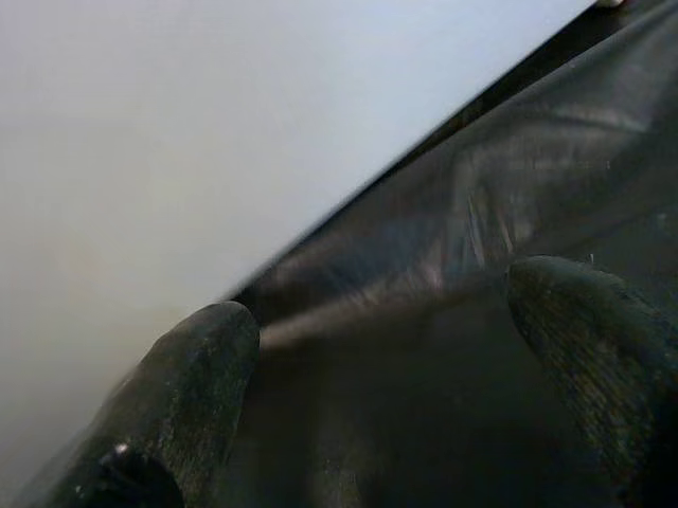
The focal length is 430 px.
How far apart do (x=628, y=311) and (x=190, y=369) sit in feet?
0.232

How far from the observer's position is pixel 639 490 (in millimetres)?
61

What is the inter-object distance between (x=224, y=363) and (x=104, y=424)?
0.92 inches

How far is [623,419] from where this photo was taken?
6.5cm

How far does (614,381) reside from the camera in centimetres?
6.6

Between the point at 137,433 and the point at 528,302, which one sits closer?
the point at 137,433

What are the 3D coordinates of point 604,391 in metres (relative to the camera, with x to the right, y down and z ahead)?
(0.042, 0.023, 0.068)

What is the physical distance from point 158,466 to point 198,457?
11 mm

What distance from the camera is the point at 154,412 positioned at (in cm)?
6.0

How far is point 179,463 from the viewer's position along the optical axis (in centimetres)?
6.3

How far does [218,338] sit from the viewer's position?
8.0cm

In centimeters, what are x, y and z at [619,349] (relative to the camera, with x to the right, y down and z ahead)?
(4.3, 1.6, 6.6)

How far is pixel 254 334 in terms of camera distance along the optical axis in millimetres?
104

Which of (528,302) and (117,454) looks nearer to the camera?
(117,454)

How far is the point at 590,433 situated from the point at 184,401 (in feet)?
0.216

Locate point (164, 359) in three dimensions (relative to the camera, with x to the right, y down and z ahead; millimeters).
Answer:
(-29, 18, 70)

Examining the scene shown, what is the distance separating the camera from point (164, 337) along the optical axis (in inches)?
3.17

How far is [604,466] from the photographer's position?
0.221 ft
